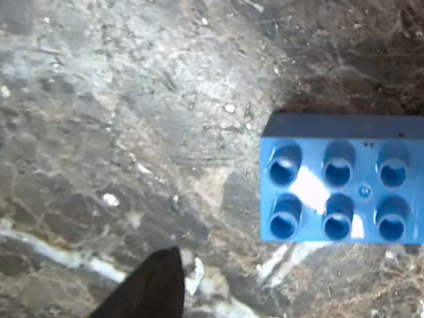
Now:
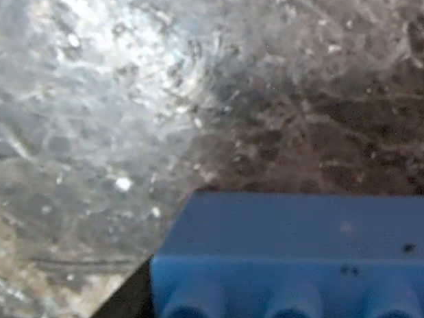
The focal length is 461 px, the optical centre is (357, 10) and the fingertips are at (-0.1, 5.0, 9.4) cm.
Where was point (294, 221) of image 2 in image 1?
[335, 123]
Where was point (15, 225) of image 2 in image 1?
[162, 135]
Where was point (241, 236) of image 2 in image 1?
[307, 128]
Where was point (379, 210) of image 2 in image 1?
[384, 120]
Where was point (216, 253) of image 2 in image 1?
[293, 135]
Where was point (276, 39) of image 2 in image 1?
[323, 20]
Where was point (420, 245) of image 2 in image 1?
[407, 133]
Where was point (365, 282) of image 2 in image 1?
[377, 150]
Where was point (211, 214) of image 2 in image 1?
[287, 121]
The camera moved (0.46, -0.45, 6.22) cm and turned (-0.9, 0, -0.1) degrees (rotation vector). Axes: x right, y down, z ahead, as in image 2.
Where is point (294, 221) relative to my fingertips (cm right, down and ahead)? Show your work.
Same point in image 1: (335, 123)
Lens distortion: small
Without the rotation = (335, 123) rotated by (0.9, 0, 0.1) degrees = (335, 115)
Shift in y = 115 - 221 = -106 px
Pixels from centre = 115 - 10 = 105 px
Depth = (focal length * move down - pixels from centre * move ahead) / shift = (461 * (-0.45) - 105 * 6.22) / (-106) = (-207.45 - 653.1) / (-106) = -860.55 / (-106) = 8.1 cm
Right of the camera ≈ -1.1 cm
Down from the camera ≈ 3.5 cm
Offset = (right, down, depth) - fingertips = (-1.1, 3.5, 8.1) - (-0.1, 5.0, 9.4) = (-1.0, -1.5, -1.3) cm
Between the fingers? no
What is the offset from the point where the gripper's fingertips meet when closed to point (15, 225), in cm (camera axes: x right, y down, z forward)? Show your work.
Same point in image 1: (162, 135)
Lens distortion: small
Without the rotation = (162, 135) rotated by (0.9, 0, 0.1) degrees = (163, 127)
Shift in x = 163 - 15 = 148 px
Pixels from centre = 163 - 357 = -194 px
Depth = (focal length * move right - pixels from centre * move ahead) / shift = (461 * 0.46 - (-194) * 6.22) / 148 = (212.06 - (-1206.68)) / 148 = 1418.74 / 148 = 9.6 cm
Right of the camera ≈ -7.2 cm
Down from the camera ≈ 4.2 cm
Offset = (right, down, depth) - fingertips = (-7.2, 4.2, 9.6) - (-0.1, 5.0, 9.4) = (-7.1, -0.8, 0.2) cm
Between the fingers? no
